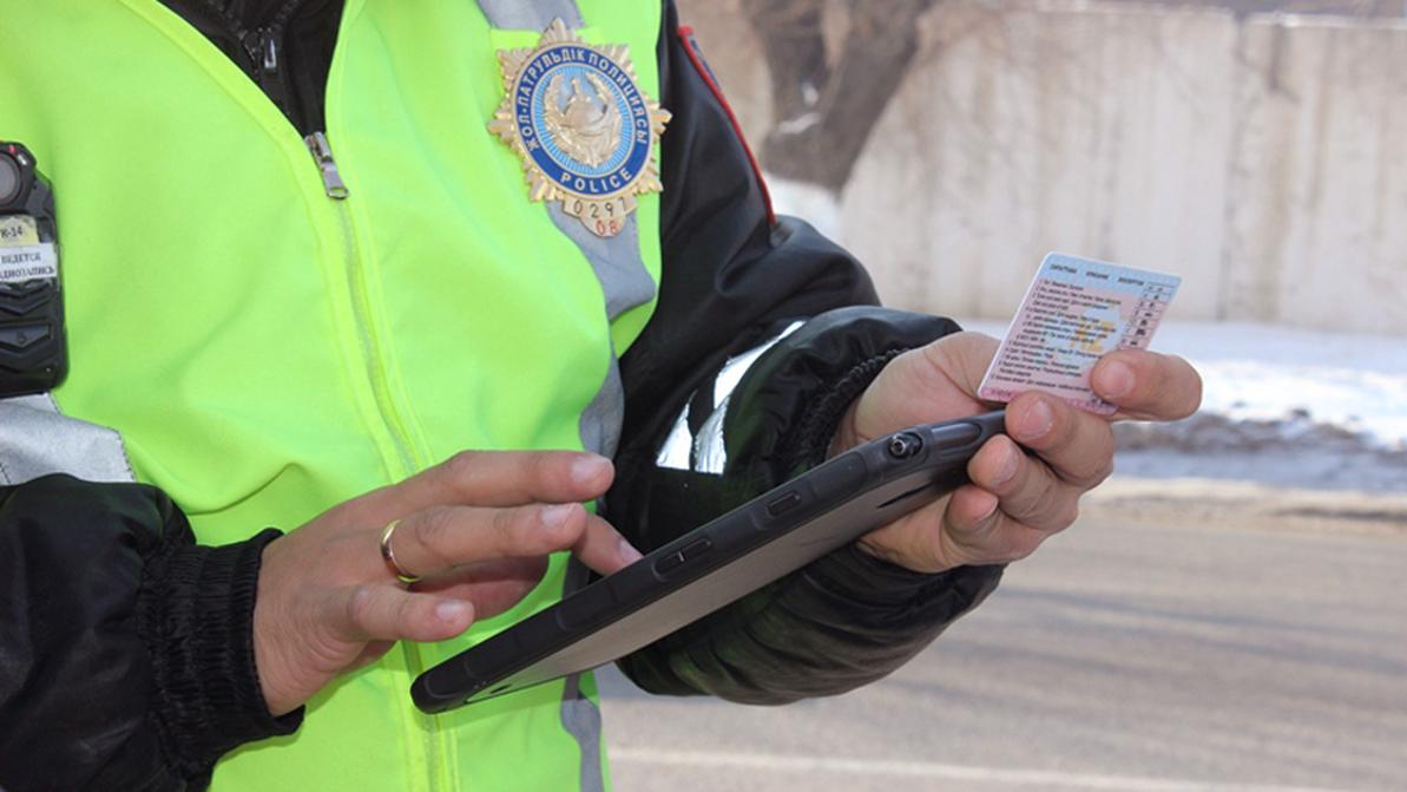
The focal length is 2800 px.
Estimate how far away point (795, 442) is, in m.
1.221
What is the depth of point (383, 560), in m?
1.004
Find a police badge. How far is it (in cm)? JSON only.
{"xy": [582, 125], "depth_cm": 123.0}
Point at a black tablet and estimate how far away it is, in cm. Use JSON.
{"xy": [715, 564], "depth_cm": 102.0}
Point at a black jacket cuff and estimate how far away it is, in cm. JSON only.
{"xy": [205, 650], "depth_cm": 104.7}
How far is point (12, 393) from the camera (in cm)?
107.2
